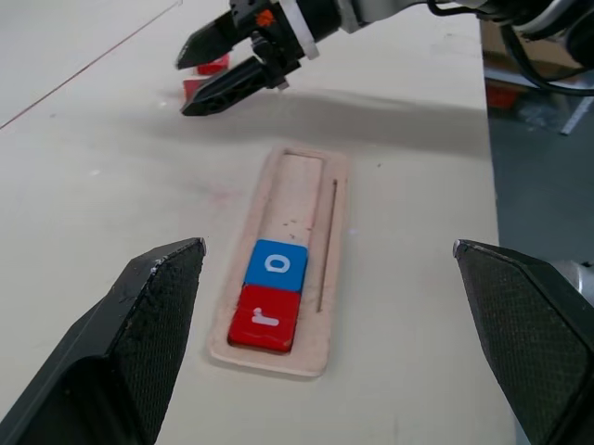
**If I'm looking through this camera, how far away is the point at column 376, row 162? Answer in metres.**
Depth: 0.277 metres.

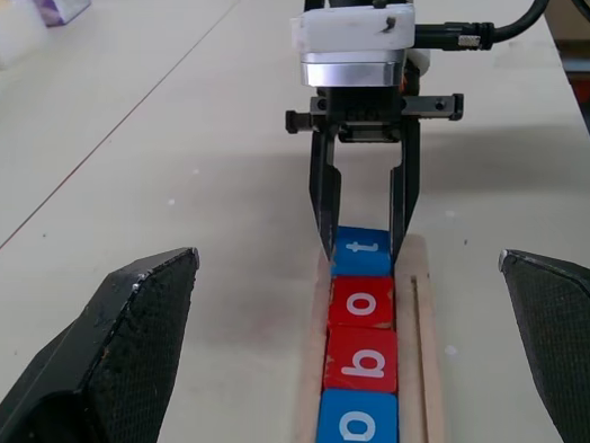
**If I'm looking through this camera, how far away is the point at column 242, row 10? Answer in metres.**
Depth: 0.575 metres.

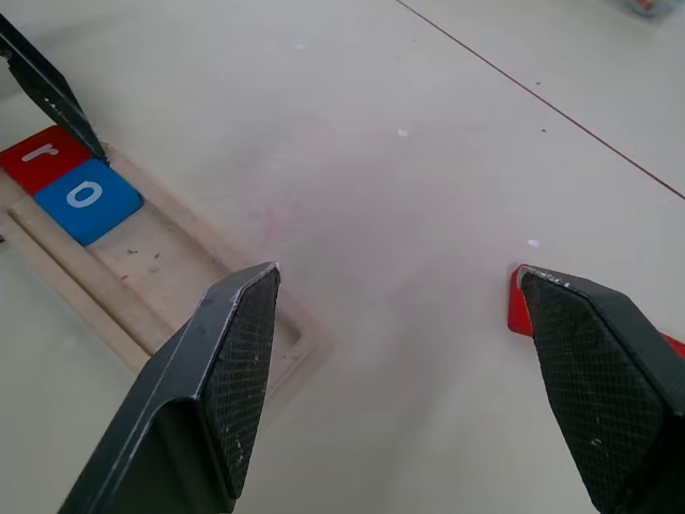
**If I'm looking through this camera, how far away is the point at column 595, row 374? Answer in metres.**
Depth: 0.070 metres.

